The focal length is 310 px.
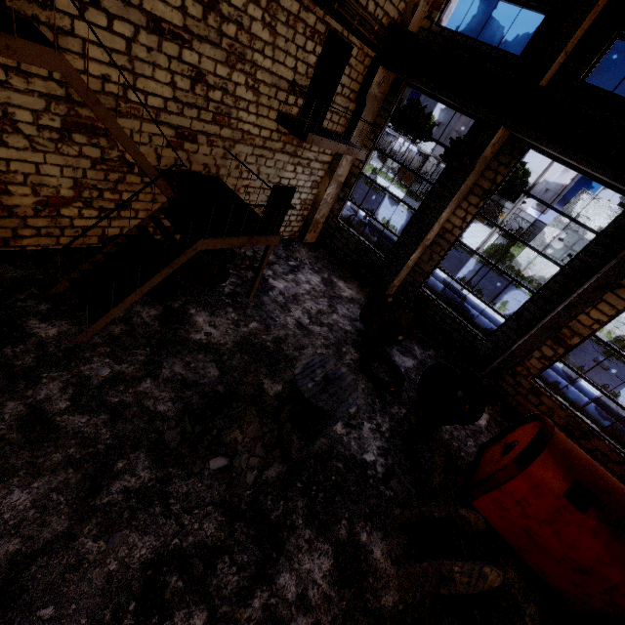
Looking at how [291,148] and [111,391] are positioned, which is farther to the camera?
[291,148]

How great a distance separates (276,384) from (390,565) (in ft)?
12.8

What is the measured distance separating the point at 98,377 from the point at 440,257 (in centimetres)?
1016

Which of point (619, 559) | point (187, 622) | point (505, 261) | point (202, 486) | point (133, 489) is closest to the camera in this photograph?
point (187, 622)

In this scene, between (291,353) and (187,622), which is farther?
(291,353)

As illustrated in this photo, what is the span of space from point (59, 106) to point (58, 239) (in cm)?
290

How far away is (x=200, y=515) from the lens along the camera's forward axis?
15.5 ft

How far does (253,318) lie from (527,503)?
723 cm

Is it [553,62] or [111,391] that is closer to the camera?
[111,391]

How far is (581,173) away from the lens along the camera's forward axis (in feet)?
26.3

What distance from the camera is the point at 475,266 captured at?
24734 millimetres

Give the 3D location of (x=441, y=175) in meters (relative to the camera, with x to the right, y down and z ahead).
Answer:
(4.20, -4.46, 10.15)

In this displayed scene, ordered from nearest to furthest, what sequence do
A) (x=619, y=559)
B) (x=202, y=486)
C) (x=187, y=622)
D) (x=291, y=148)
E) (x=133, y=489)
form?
(x=187, y=622), (x=133, y=489), (x=202, y=486), (x=619, y=559), (x=291, y=148)

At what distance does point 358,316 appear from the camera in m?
10.9

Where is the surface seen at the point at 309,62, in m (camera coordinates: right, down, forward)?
(-0.09, -6.80, 8.48)

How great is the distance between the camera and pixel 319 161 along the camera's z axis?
11.4 metres

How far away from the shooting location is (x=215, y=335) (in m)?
7.50

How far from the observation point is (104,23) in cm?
547

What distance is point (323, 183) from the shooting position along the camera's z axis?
12148 mm

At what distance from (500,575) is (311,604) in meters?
2.82

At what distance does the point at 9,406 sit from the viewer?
471cm

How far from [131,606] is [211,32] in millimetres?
9854

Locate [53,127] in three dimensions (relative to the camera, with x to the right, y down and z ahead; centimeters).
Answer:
(-494, -353, 595)
